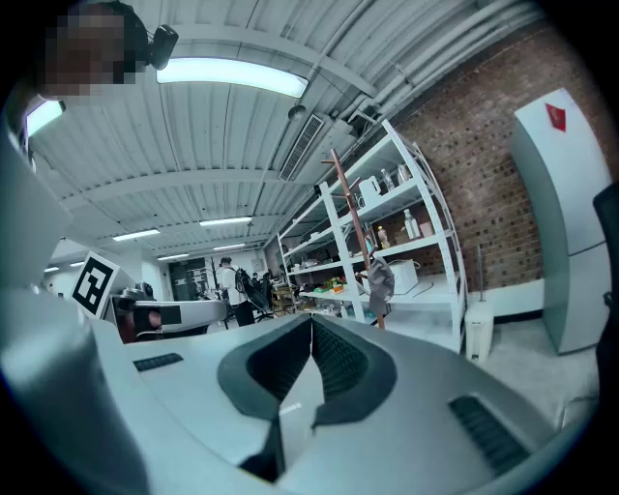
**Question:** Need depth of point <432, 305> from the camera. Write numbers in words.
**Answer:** Four feet

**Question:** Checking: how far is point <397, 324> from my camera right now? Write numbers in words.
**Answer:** Four feet

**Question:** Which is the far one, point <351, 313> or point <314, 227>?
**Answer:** Point <314, 227>

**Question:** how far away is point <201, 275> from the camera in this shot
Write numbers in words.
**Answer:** Fifteen feet

